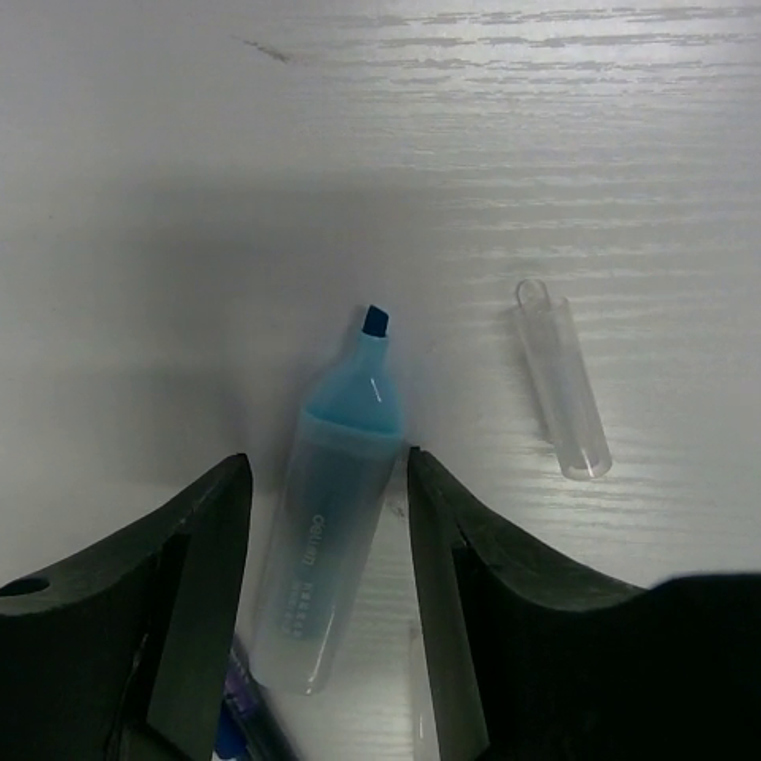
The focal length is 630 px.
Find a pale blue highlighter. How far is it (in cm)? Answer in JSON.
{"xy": [349, 439], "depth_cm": 14.3}
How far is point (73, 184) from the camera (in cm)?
13.7
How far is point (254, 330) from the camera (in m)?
0.146
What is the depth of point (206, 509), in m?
0.107
